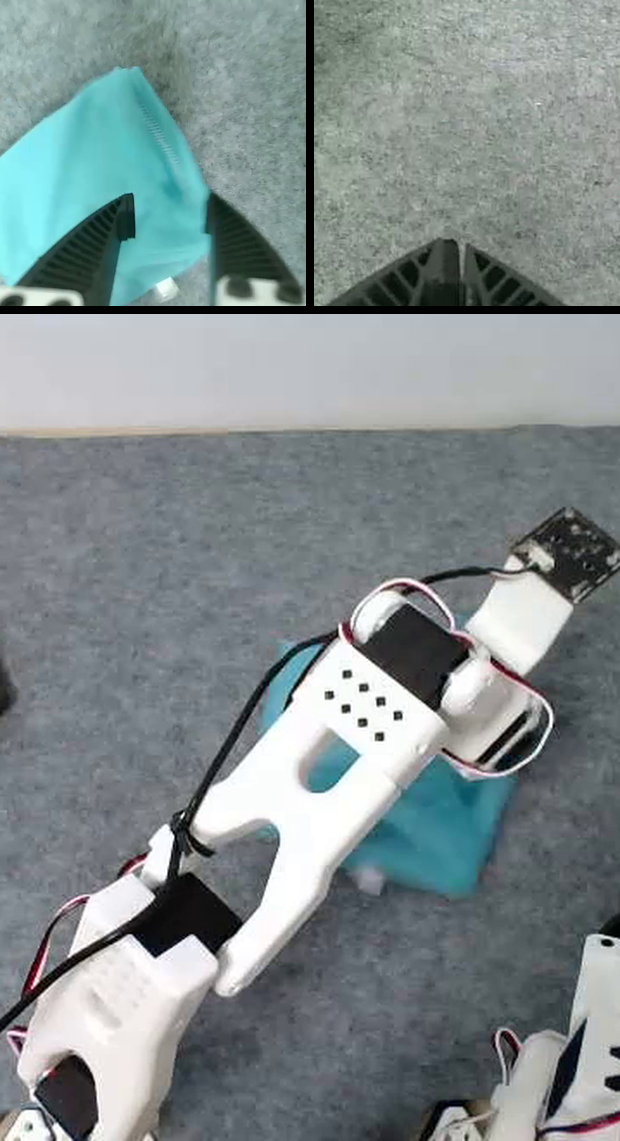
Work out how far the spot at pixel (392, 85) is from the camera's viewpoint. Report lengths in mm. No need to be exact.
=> Roughly 327 mm.
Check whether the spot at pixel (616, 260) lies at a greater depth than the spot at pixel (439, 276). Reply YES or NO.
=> YES.
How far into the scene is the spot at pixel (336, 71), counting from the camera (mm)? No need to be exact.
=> Roughly 324 mm.
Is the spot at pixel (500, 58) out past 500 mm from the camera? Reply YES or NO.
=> NO.
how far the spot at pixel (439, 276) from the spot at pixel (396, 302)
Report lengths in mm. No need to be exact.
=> Roughly 12 mm.
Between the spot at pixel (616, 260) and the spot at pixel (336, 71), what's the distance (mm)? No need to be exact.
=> Roughly 164 mm.
